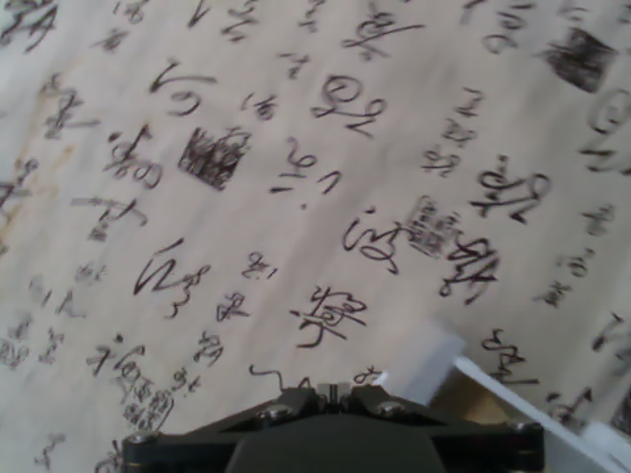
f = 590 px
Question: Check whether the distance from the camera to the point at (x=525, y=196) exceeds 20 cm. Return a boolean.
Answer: true

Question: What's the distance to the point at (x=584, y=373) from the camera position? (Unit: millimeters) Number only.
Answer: 350

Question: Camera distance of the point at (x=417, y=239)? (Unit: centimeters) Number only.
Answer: 35.7

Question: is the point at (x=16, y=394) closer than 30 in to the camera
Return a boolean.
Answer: true

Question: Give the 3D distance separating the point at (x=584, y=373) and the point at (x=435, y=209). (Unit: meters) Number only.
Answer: 0.132

